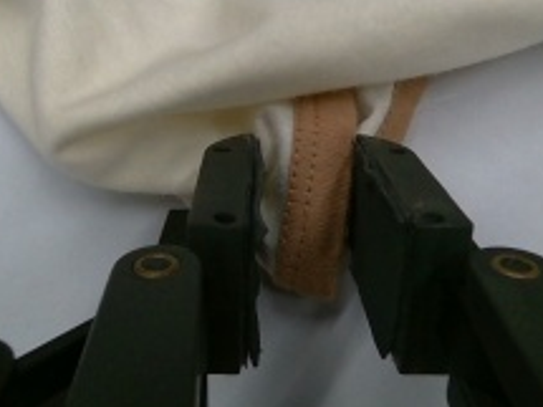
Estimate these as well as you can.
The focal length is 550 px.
Would you say the spot at column 508, row 266 lies more than 10 cm from where the camera is? Answer: no
Would you say the spot at column 511, row 26 lies more than 7 cm from where the camera is? Answer: yes
Would you say the spot at column 513, row 46 lies more than 30 cm from where the camera is? Answer: no
Would you say the spot at column 44, row 398 lies more than 10 cm from where the camera is? Answer: no
